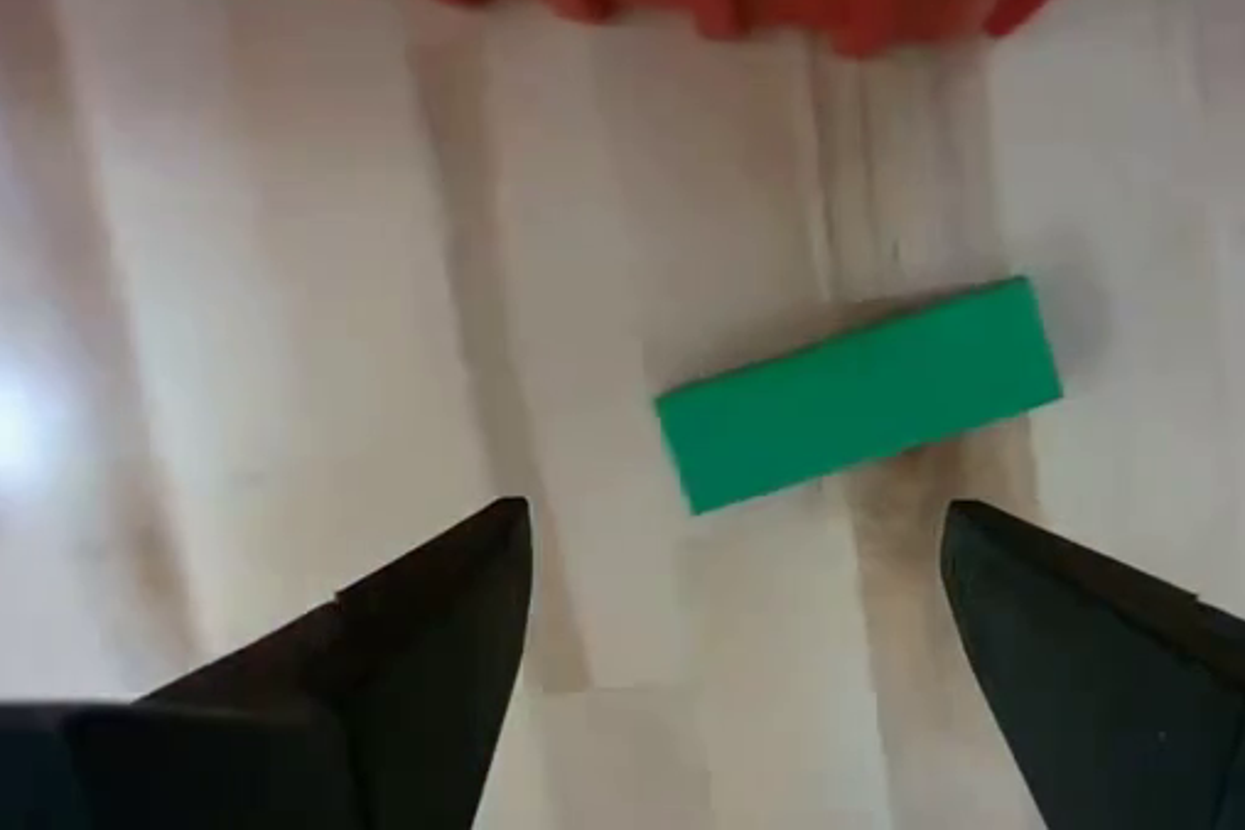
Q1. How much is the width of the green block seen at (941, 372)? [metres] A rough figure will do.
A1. 0.03 m

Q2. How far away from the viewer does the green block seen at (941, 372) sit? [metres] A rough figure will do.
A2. 0.18 m

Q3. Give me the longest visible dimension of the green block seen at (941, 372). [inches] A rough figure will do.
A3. 3 in

